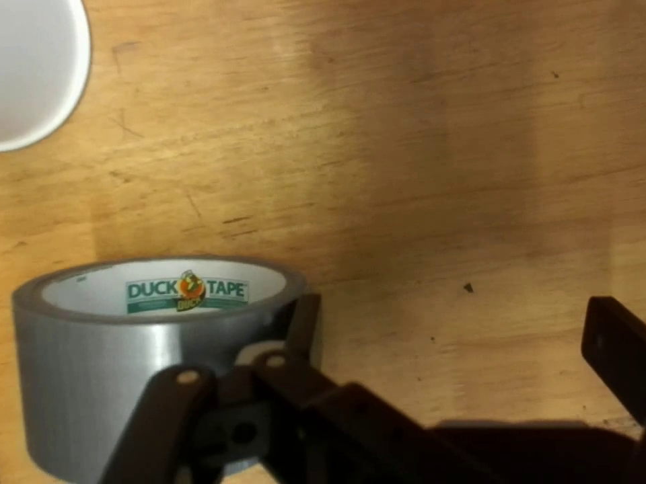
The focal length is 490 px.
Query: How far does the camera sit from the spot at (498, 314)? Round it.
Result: 21 centimetres
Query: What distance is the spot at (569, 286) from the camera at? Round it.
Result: 21 centimetres
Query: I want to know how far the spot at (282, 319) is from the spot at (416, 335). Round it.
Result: 8 centimetres
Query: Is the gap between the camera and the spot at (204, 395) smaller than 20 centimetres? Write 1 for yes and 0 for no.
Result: 1
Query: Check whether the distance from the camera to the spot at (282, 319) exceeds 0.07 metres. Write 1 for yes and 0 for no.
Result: 1
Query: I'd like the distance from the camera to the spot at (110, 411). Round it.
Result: 14 centimetres
